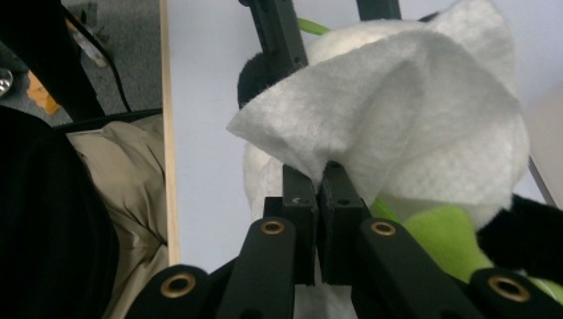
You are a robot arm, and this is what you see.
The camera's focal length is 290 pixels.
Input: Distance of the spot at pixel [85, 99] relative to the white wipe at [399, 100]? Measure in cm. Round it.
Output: 54 cm.
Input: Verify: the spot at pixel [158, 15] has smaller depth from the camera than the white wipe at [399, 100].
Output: No.
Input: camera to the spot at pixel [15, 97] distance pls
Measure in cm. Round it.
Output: 107 cm.
